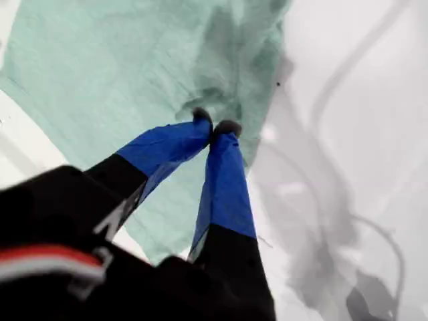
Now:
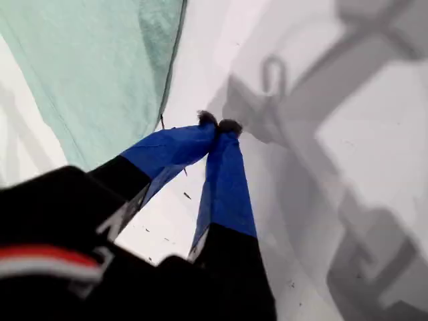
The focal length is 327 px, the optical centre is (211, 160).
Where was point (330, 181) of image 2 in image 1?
[344, 236]
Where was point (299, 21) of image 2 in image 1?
[332, 163]
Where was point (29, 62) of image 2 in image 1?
[79, 139]
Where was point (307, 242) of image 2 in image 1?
[328, 266]
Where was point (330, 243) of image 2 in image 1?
[341, 266]
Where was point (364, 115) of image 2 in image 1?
[365, 208]
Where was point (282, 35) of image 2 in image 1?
[321, 166]
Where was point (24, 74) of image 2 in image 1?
[67, 145]
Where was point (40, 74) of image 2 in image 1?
[92, 149]
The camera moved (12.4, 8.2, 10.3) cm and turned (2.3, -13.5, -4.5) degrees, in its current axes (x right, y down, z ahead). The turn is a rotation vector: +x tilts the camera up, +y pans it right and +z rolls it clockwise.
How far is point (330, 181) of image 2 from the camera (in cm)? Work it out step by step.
Same point in image 1: (344, 236)
Lens distortion: small
Corrected for the turn = (344, 236) rotated by (-2.3, 13.5, 4.5) degrees = (439, 277)
Parallax in x = 439 - 330 = 109 px
Pixels from centre = 439 - 211 = 228 px
Depth = (focal length * move right - pixels from centre * move ahead) / parallax = (327 * 12.4 - 228 * 10.3) / 109 = (4054.8 - 2348.4) / 109 = 1706.4 / 109 = 15.7 cm
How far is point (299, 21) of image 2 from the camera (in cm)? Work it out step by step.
Same point in image 1: (332, 163)
Lens distortion: small
Corrected for the turn = (332, 163) rotated by (-2.3, 13.5, 4.5) degrees = (429, 191)
Parallax in y = 191 - 21 = 170 px
Pixels from centre = 191 - 160 = 31 px
Depth = (focal length * move down - pixels from centre * move ahead) / parallax = (327 * 8.2 - 31 * 10.3) / 170 = (2681.4 - 319.3) / 170 = 2362.1 / 170 = 13.9 cm
